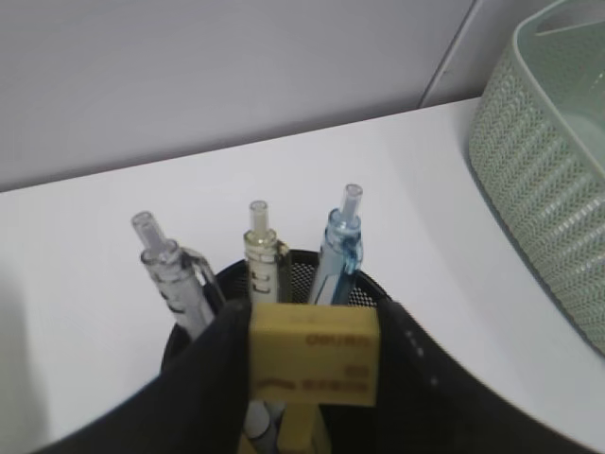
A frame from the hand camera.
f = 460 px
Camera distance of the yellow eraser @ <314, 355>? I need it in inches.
4.1 in.
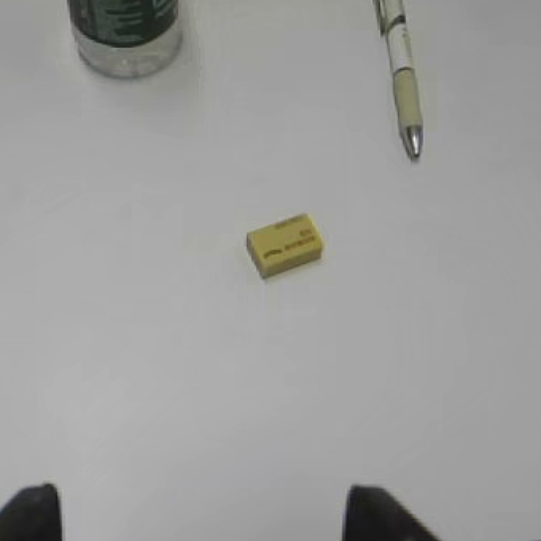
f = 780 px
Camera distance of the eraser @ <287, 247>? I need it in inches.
14.6 in.
